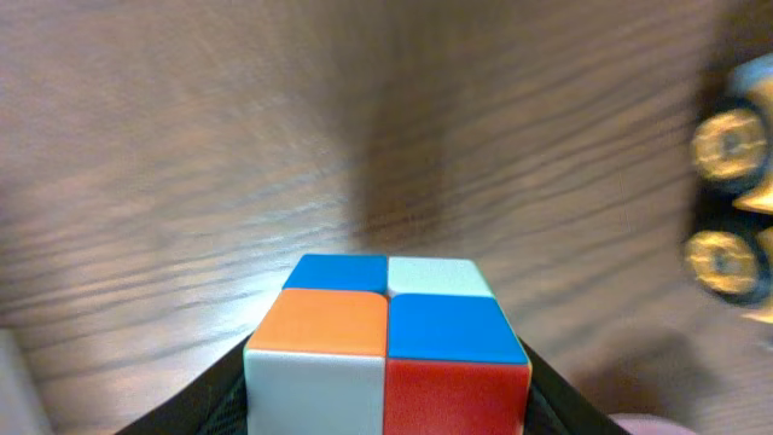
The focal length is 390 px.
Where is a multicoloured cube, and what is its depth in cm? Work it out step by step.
Pixel: (384, 354)
Opposite edges: (246, 344), (519, 344)
Size in the image = 519 − 246 = 273 px
Real size ≈ 5.1 cm
Depth = focal length × real size / size in the image = 390 × 5.1 / 273 = 7.3 cm
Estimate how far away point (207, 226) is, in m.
0.161
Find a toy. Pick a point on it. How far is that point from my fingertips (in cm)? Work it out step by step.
Where the fingertips would meet: at (382, 359), depth ≈ 9.5 cm
Toy: at (728, 247), depth ≈ 13.5 cm
Ahead = object depth − fingertip depth = 13.5 − 9.5 = 4.0 cm
Right of the fingertips ≈ 12.1 cm
Down from the fingertips ≈ -2.4 cm
Straight-line distance = √(ahead² + right² + down²) = √(4.0² + 12.1² + (-2.4)²) = 13.0 cm
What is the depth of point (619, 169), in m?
0.151
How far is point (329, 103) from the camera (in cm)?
14.9
